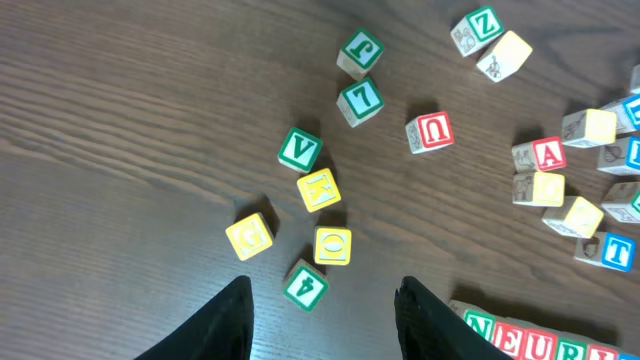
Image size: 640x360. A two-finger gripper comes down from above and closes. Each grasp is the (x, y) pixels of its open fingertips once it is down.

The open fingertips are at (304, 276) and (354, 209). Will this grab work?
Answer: No

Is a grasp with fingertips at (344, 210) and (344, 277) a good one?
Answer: Yes

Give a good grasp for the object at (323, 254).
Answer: [[291, 239], [367, 246]]

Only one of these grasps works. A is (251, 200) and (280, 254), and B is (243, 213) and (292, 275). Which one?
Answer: A

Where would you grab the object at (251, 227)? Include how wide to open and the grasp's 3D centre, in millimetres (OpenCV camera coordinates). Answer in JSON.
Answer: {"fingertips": [[226, 248], [279, 220]], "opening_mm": 52, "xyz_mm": [-62, 48, 291]}

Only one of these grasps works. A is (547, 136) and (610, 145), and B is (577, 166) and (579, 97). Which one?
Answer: B

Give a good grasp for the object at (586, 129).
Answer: [[578, 102], [580, 161]]

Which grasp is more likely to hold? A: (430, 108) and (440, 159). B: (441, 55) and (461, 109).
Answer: A

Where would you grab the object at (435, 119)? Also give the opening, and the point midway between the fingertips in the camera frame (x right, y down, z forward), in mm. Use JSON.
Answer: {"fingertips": [[415, 101], [432, 170]], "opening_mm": 68, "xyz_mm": [98, -43, 313]}

